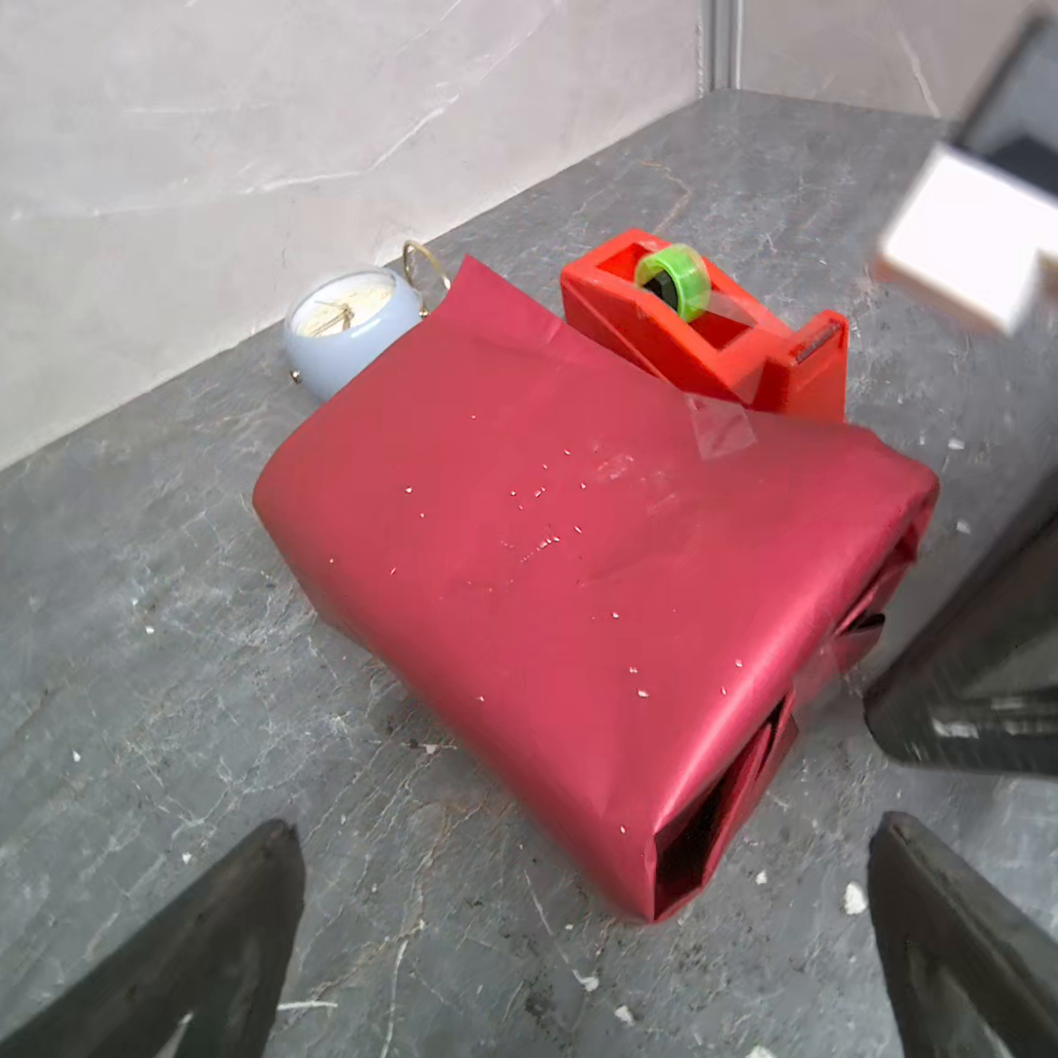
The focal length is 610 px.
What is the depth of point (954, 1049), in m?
0.074
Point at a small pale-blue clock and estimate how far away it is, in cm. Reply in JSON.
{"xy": [347, 324], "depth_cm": 37.0}
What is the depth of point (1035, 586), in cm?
12.6
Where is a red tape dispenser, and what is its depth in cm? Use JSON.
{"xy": [714, 328], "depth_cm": 30.3}
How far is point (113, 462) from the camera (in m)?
0.390
